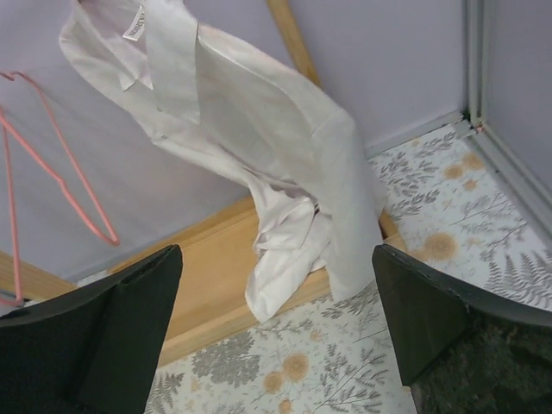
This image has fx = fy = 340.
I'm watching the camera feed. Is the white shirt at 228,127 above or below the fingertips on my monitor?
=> above
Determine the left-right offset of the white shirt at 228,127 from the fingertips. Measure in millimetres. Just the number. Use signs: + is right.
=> -68
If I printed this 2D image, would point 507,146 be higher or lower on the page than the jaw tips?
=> higher
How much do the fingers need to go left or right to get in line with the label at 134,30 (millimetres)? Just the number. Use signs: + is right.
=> -135
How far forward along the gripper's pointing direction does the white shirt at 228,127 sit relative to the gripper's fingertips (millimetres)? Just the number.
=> 299
